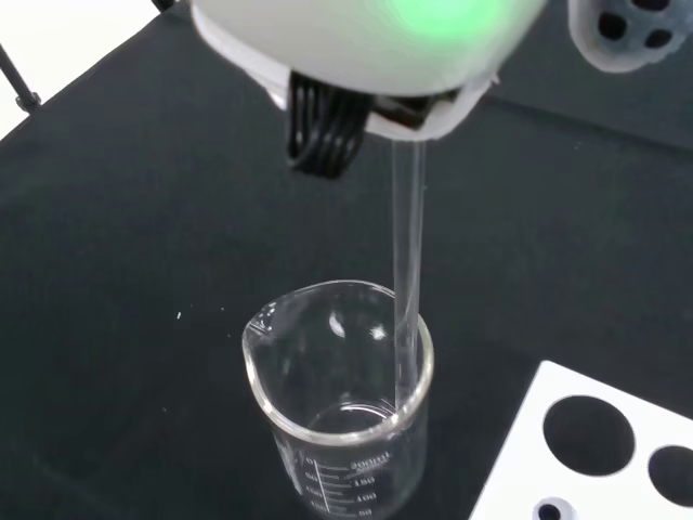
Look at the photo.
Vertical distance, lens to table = 30.3 cm
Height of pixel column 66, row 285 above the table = 0.0 cm
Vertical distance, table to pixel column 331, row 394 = 3.6 cm
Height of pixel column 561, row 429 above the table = 8.5 cm
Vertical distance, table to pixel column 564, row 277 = 0.0 cm
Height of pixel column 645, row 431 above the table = 8.6 cm
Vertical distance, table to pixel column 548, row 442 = 8.5 cm
